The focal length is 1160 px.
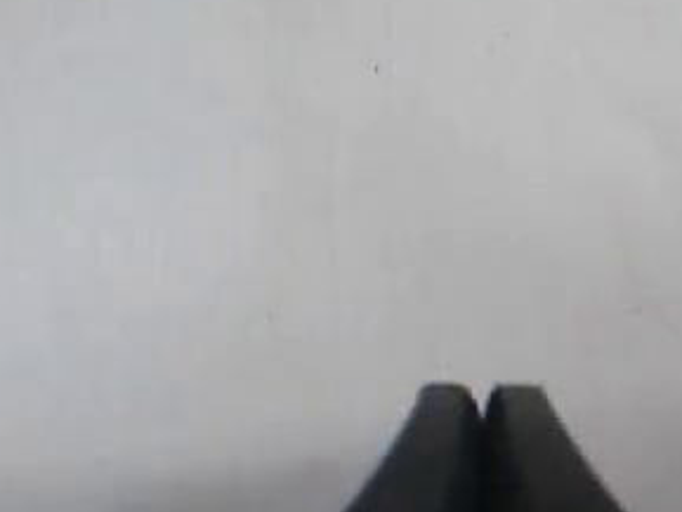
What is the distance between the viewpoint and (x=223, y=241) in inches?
8.07

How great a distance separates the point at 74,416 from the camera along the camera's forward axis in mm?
193

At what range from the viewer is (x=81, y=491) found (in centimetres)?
19.1

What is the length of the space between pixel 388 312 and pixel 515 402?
0.102 meters

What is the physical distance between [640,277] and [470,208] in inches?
1.58

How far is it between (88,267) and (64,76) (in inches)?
1.29

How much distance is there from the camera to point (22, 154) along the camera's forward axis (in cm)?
19.6

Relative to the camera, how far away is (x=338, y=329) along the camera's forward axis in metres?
0.210

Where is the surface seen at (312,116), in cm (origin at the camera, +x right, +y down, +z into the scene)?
(-0.5, -2.6, 21.4)

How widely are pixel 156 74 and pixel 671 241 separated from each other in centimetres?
11.0

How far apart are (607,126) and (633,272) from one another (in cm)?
3.1

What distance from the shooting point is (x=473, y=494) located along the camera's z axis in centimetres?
9.5

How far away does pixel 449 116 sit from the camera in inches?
8.83

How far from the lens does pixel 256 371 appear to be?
0.667ft

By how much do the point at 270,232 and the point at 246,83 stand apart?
0.090ft

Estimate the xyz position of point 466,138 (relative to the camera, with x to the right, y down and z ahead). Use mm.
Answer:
(24, -23, 225)

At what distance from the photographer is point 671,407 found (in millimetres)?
231

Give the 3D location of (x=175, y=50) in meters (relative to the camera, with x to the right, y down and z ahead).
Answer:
(-0.029, -0.036, 0.207)
